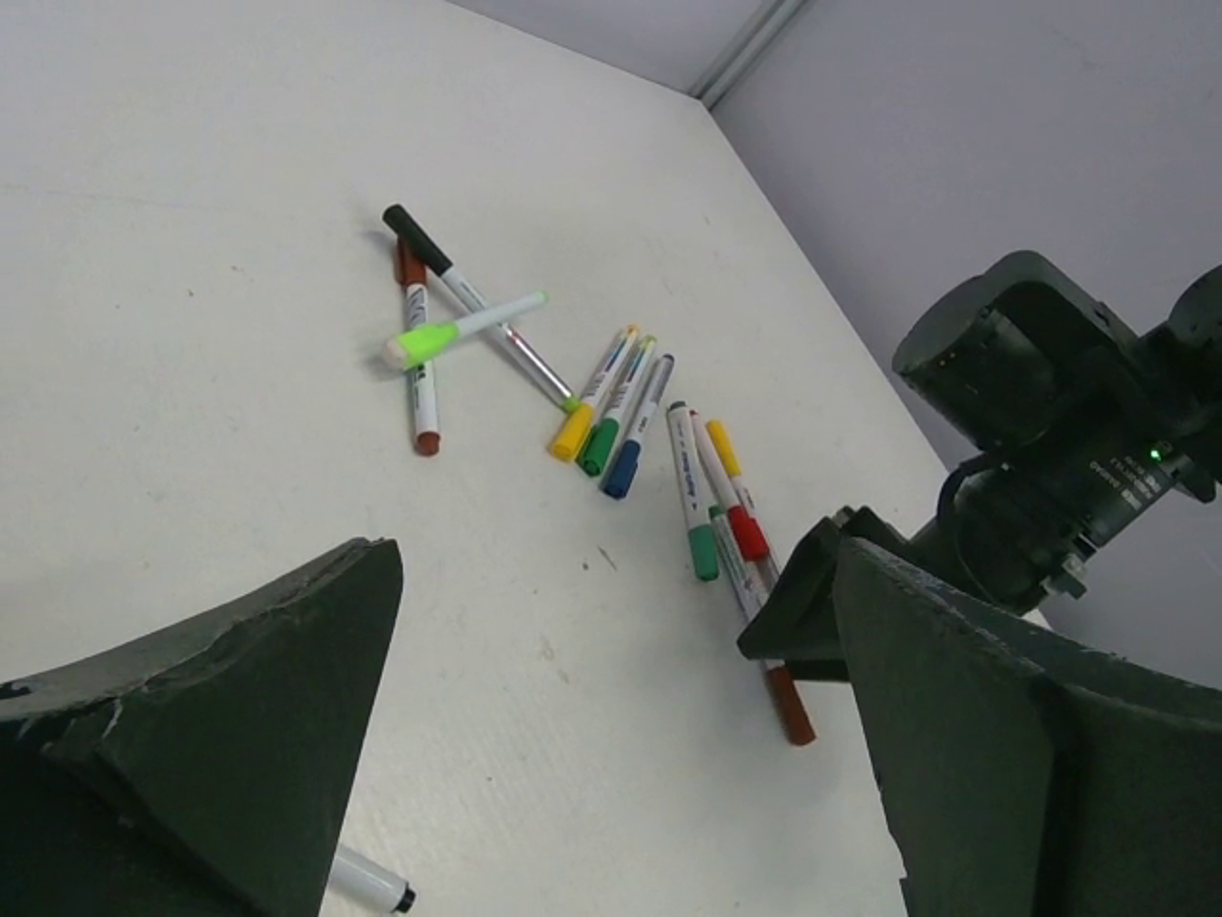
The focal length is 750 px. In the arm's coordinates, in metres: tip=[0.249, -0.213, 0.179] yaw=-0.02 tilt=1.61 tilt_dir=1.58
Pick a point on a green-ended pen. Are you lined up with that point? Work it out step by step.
Green-ended pen: pixel (417, 344)
Where the gripper would land if lowered straight down: (320, 781)
Offset right in the image ~ -0.017 m, after correcting for the viewing angle (in raw pixels, the point is right of the landing spot)
Offset up in the image ~ 0.186 m
Image right, in the arm's axes = (cos(yaw), sin(yaw)) = (cos(-0.02), sin(-0.02)) = (1.000, -0.020)
Image up, in the arm's axes = (-sin(yaw), cos(yaw)) = (0.020, 1.000)
Move = offset right * image right + offset up * image up = -0.017 * (1.000, -0.020) + 0.186 * (0.020, 1.000) = (-0.013, 0.186) m
Goal = tip + move = (0.249, -0.213) + (-0.013, 0.186) = (0.236, -0.027) m
Length of the move = sqrt((-0.013)**2 + 0.186**2) = 0.186 m
Lined up (within 0.02 m)? 0.186 >= 0.02, so no
